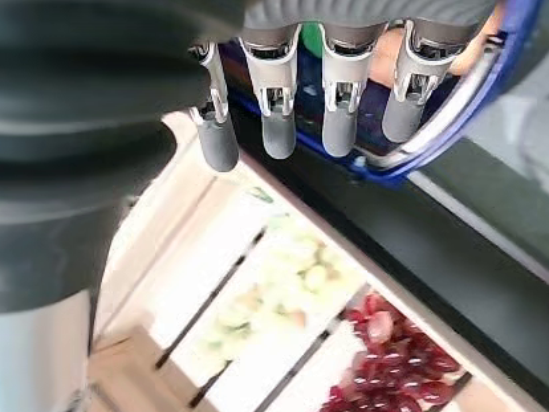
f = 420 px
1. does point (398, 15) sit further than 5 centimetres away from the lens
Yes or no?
Yes.
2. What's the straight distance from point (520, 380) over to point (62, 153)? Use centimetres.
41.8 centimetres.
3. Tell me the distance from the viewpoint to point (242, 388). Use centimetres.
55.1 centimetres.
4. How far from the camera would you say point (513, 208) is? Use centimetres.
72.1 centimetres.
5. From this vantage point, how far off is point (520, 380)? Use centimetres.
35.0 centimetres.
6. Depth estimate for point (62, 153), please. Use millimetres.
53 millimetres.
